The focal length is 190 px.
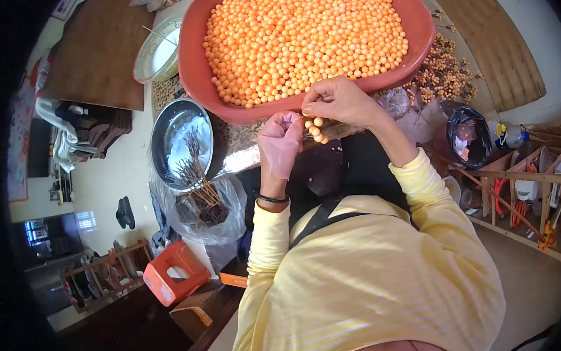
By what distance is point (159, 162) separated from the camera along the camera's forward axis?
0.409 metres

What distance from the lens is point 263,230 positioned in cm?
32.6

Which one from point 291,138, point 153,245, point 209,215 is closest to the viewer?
point 291,138

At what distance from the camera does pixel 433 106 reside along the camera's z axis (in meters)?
0.634

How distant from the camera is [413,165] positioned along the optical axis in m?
0.258

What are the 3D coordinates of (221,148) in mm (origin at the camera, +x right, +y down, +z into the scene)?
(-127, -56, 397)

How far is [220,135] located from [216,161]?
0.057 m

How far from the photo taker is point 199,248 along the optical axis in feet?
3.318

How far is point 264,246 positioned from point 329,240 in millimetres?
119

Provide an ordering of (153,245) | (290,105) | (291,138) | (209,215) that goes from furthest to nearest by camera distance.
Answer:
(153,245) → (209,215) → (290,105) → (291,138)

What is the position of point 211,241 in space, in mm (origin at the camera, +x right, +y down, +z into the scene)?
(-298, 278, 752)

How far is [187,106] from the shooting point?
0.391m

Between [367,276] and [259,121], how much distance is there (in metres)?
0.323

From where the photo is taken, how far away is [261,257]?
1.089ft

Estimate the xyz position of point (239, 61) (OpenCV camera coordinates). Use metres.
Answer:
(-0.087, -0.223, 0.330)

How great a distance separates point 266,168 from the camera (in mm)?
300

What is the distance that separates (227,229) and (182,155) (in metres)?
0.434

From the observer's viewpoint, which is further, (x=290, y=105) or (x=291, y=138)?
(x=290, y=105)

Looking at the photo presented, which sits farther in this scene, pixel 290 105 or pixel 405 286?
pixel 290 105

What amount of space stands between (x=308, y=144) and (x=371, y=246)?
21.1cm

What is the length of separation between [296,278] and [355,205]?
0.175 m

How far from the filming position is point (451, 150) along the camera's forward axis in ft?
1.741
